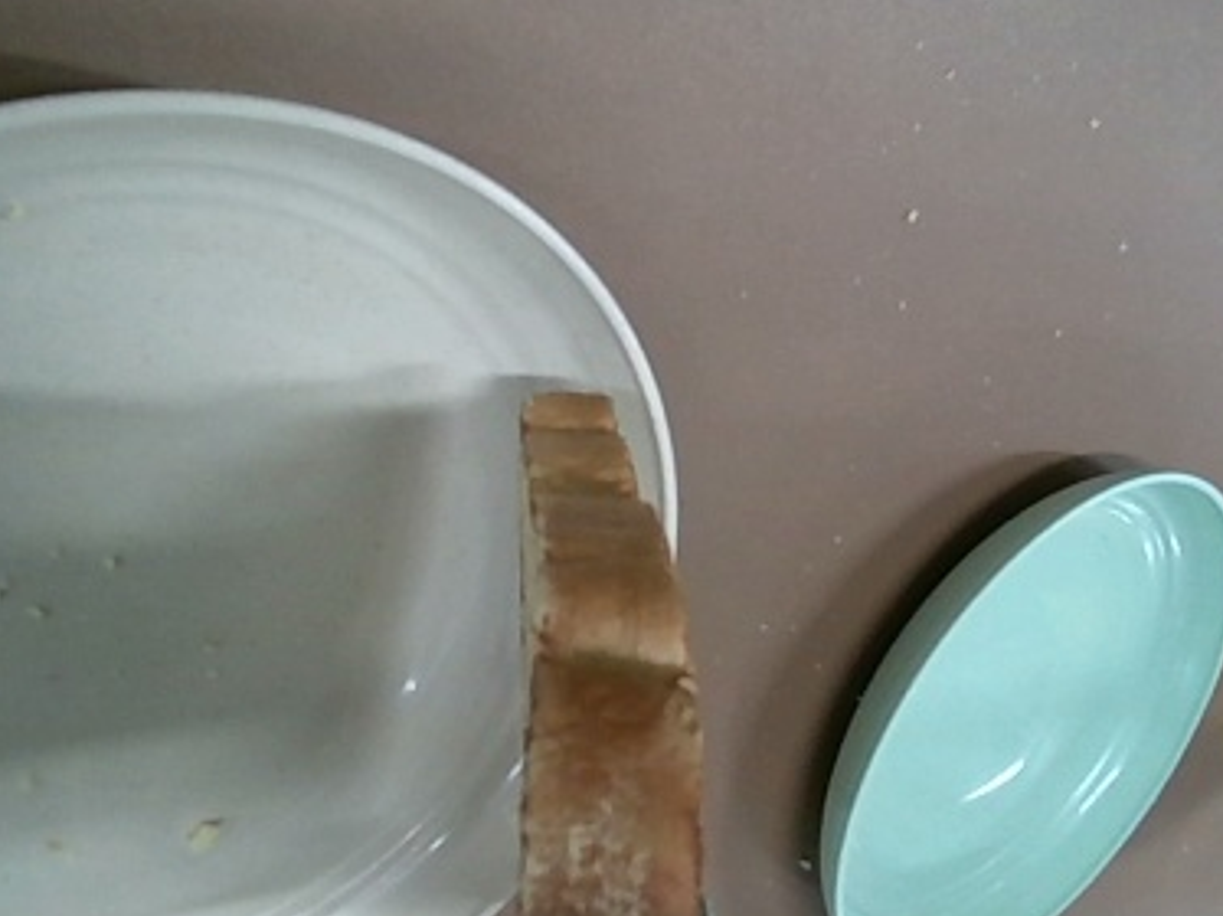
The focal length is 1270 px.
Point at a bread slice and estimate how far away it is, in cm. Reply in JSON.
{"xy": [613, 757], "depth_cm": 12.1}
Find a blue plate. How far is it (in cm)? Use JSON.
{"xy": [1034, 701], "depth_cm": 45.5}
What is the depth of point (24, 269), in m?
0.19
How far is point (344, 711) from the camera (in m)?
0.26
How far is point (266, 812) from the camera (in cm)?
25.9
